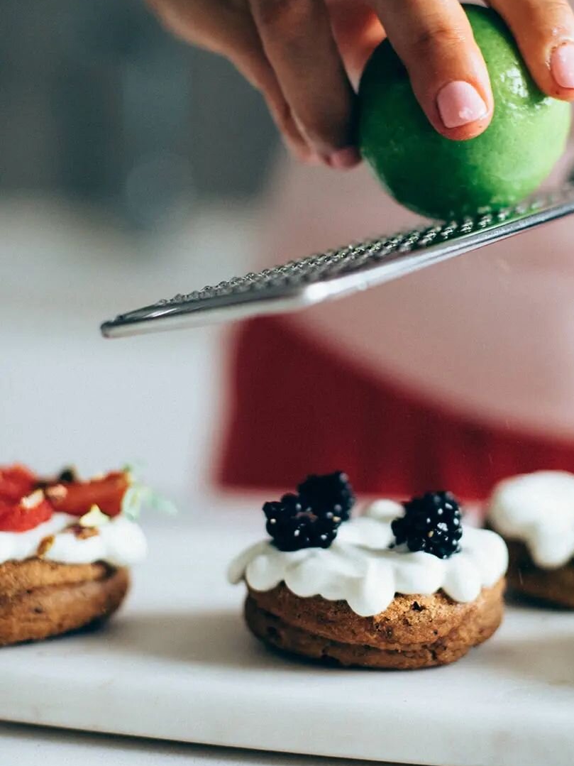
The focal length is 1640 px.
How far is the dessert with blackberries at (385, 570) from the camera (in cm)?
42.6
